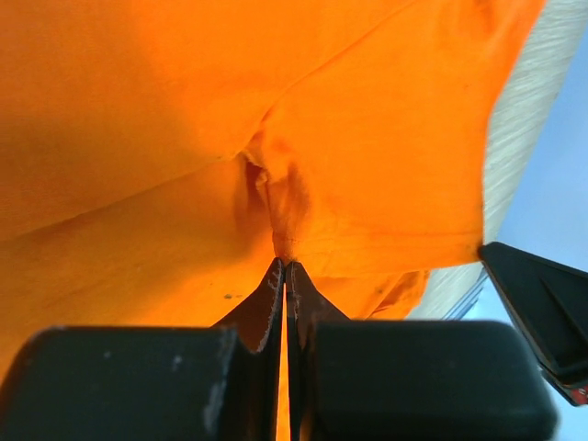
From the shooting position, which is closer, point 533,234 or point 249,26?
point 249,26

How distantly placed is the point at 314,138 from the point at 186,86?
6.0 cm

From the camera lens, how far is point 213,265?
0.484 feet

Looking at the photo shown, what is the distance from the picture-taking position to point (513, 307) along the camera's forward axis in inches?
8.38

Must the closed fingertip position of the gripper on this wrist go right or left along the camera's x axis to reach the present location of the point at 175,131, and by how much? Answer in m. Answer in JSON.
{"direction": "left", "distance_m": 0.032}

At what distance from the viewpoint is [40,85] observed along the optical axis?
0.266 feet

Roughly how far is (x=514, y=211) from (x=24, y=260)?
1.943 feet

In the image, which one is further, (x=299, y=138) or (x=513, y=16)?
(x=513, y=16)

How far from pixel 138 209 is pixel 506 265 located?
209 mm

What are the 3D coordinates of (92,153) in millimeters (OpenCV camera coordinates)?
(-53, -18, 94)

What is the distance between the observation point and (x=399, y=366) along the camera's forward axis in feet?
0.10

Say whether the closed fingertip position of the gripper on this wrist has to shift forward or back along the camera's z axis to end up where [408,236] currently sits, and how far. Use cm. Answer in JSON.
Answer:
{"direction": "forward", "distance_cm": 4.6}

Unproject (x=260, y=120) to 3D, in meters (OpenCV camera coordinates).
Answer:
(-0.012, -0.035, 0.125)

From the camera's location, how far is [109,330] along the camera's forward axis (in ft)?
0.11

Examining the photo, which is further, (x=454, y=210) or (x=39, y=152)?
(x=454, y=210)

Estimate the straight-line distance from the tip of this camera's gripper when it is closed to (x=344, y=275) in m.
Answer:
0.05

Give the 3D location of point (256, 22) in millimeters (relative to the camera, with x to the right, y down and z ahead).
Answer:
(-11, -60, 107)

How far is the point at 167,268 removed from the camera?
0.433 feet

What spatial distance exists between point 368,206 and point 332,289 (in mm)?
75

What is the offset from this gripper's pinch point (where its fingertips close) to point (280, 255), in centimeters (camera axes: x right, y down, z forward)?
(-0.3, -0.4, 0.7)

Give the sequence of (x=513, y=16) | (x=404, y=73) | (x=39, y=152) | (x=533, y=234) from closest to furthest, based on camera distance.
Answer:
1. (x=39, y=152)
2. (x=404, y=73)
3. (x=513, y=16)
4. (x=533, y=234)

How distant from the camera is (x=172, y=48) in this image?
9.4 cm

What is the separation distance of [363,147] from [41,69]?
0.12m

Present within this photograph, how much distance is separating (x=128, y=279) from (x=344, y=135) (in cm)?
10.3

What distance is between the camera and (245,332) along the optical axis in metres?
0.08

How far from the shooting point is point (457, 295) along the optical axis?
535 mm

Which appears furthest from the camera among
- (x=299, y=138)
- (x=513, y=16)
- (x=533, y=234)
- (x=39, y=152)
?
(x=533, y=234)
